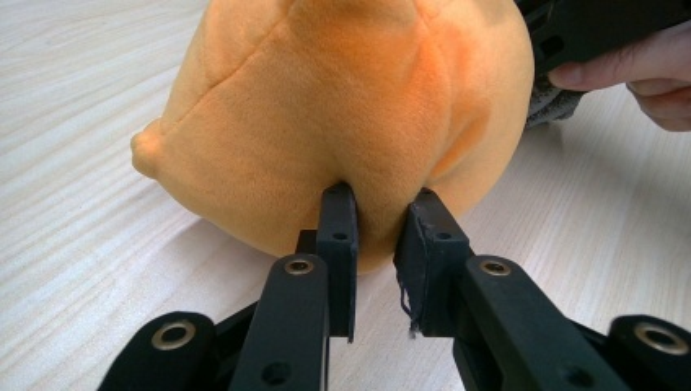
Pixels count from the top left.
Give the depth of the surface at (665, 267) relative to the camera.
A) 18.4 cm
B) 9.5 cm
A)
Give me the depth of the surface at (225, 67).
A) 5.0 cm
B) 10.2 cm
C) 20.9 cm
B)
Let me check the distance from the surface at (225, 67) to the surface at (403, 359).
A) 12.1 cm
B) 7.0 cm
A)
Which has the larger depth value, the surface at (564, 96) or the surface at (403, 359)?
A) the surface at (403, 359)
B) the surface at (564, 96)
B)
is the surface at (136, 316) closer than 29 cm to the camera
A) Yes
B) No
A)
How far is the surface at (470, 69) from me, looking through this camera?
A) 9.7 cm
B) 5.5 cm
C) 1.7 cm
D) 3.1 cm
A)
